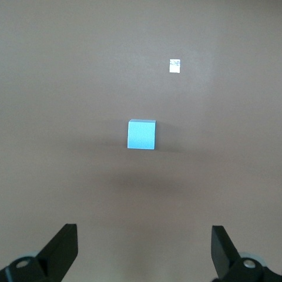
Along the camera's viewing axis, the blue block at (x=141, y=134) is 21 inches out.
